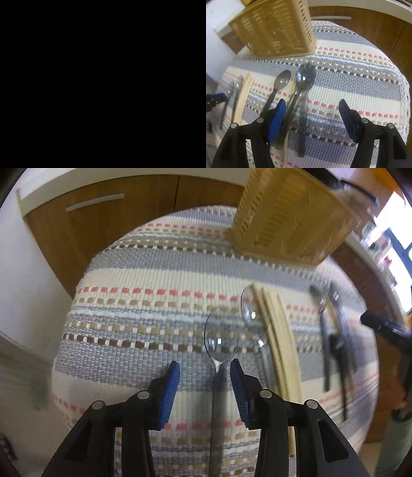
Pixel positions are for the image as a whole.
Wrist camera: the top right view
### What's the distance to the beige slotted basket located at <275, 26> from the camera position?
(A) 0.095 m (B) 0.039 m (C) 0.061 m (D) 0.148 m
D

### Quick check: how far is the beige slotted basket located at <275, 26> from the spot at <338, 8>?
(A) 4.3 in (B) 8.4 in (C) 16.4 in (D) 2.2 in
B

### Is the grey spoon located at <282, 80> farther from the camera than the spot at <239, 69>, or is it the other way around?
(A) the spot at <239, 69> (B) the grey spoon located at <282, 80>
A

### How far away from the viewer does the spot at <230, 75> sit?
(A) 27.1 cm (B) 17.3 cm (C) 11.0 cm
A

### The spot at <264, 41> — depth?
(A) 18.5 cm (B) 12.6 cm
A

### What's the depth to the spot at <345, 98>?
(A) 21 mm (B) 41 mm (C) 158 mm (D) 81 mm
C

